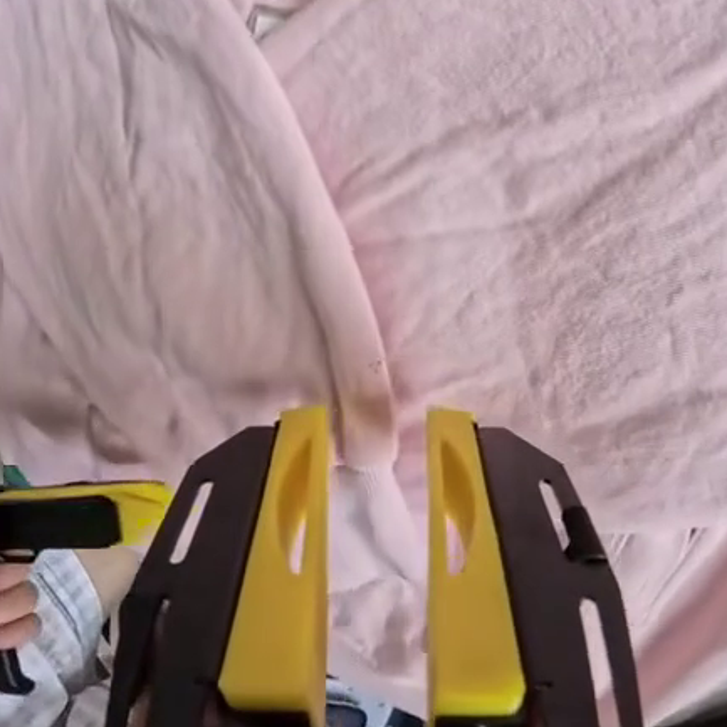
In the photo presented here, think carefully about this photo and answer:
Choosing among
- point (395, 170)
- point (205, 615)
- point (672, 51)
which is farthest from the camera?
point (395, 170)

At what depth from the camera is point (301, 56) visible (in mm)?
169

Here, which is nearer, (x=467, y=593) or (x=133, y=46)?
(x=467, y=593)

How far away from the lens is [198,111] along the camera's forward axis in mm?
195

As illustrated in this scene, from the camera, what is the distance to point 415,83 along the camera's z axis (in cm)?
15.7

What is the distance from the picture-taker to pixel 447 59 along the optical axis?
149 mm

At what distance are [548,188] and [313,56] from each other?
104 millimetres

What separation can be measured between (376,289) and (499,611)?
0.148m

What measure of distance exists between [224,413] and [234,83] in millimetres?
159

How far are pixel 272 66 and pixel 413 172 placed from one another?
7.5 cm

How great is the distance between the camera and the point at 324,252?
0.188m

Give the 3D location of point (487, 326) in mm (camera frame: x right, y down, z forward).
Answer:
(48, -15, 181)

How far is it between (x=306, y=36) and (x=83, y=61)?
151 mm

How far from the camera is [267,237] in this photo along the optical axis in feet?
0.659

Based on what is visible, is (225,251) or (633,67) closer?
(633,67)

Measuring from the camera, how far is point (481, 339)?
18.4 cm

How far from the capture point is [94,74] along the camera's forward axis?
0.214 metres

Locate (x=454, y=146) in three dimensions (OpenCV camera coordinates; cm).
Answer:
(3.2, -7.9, 16.1)

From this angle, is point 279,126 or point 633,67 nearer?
point 633,67

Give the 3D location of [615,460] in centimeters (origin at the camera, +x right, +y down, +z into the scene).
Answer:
(10.0, 3.7, 16.9)

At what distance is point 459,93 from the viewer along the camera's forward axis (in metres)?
0.153

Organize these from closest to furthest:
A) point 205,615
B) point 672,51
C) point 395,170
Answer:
point 205,615 → point 672,51 → point 395,170

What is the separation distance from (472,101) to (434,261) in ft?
0.201
